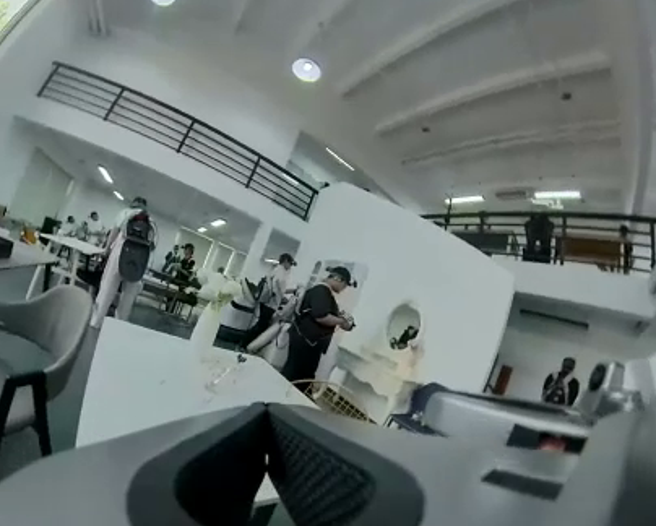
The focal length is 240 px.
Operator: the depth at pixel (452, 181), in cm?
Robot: ~710.9 cm
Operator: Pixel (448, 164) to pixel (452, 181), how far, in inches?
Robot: ~27.0 in
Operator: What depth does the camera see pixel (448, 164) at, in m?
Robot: ~6.568 m
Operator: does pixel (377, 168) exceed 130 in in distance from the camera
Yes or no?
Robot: Yes
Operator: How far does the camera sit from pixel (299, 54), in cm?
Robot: ~453.6 cm
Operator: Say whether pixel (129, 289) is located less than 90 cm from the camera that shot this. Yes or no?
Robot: No
